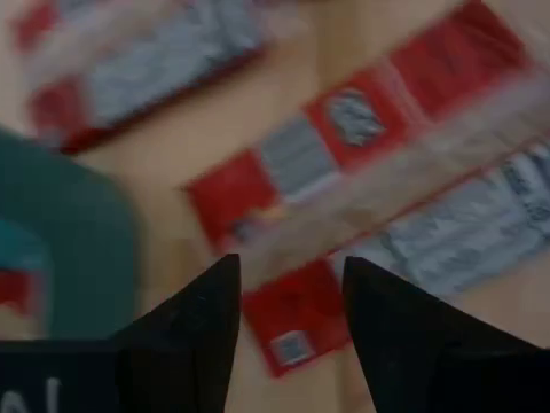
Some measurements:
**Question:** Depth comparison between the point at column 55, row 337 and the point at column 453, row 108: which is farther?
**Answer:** The point at column 453, row 108, it's more distant.

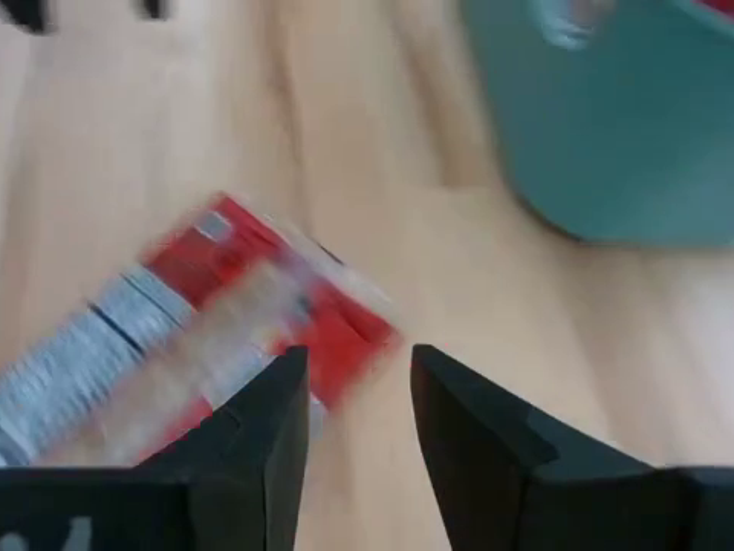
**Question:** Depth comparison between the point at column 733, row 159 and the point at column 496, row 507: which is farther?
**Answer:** The point at column 733, row 159, it's more distant.

